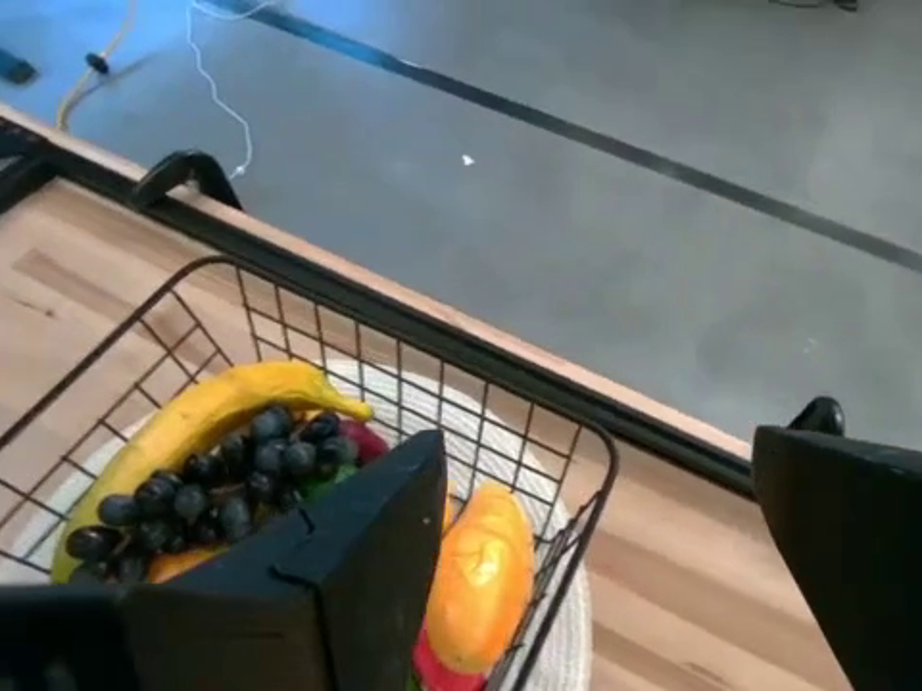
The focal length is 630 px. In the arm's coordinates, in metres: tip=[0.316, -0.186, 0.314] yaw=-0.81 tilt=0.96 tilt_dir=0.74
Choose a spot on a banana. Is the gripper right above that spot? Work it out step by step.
Banana: pixel (216, 404)
Spot straight below the gripper: (547, 677)
Error right in the image ≈ -0.205 m
Error up in the image ≈ 0.134 m
Image right, in the arm's axes = (cos(yaw), sin(yaw)) = (cos(-0.81), sin(-0.81)) = (0.689, -0.724)
Image up, in the arm's axes = (-sin(yaw), cos(yaw)) = (0.724, 0.689)
Move = error right × image right + error up × image up = -0.205 × (0.689, -0.724) + 0.134 × (0.724, 0.689) = (-0.044, 0.241) m
Target = tip + move = (0.316, -0.186) + (-0.044, 0.241) = (0.272, 0.055) m
Length of the move = √((-0.044)² + 0.241²) = 0.245 m
Lined up (within 0.02 m)? 0.245 ≥ 0.02, so no
